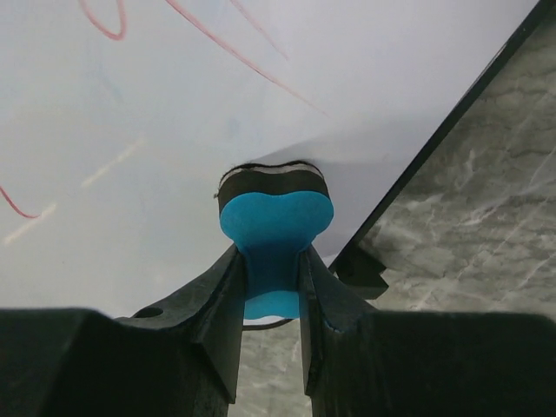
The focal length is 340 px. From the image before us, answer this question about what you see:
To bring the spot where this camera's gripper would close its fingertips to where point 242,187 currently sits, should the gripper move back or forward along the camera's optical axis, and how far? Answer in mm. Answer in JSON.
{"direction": "back", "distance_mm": 37}

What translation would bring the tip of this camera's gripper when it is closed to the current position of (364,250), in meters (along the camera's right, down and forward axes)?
(0.050, 0.006, 0.045)

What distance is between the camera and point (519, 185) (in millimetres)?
145

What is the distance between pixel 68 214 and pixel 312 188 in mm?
101

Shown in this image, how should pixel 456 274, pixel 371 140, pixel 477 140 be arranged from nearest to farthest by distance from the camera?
1. pixel 371 140
2. pixel 477 140
3. pixel 456 274

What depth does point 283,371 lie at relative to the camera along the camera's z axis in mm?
287

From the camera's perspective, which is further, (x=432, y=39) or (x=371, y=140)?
(x=371, y=140)

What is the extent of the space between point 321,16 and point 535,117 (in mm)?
98

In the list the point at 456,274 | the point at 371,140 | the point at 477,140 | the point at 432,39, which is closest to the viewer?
the point at 432,39

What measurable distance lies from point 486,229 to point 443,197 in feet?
0.082

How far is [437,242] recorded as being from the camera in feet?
0.571

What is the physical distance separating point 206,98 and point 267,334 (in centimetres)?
21.7

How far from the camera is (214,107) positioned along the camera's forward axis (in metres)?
0.108

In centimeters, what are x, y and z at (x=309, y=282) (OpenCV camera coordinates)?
(0.7, 2.2, 9.7)

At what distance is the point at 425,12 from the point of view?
0.315 feet

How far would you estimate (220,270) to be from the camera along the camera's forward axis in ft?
0.351

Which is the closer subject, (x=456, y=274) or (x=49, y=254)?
(x=49, y=254)

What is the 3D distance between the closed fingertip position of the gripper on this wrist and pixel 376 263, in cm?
7.3

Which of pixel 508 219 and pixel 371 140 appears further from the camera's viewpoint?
pixel 508 219

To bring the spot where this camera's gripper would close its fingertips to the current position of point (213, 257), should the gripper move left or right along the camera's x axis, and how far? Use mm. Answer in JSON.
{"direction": "left", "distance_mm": 28}

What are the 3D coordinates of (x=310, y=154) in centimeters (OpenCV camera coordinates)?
(0.9, -1.9, 12.3)

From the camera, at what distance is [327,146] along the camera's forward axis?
121 millimetres

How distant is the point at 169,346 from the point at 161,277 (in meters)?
0.125

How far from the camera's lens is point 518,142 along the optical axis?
0.138 m

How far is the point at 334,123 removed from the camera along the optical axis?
11.6 cm

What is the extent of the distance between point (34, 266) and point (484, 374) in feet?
0.620

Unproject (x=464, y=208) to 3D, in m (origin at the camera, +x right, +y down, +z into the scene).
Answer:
(0.085, 0.001, 0.160)
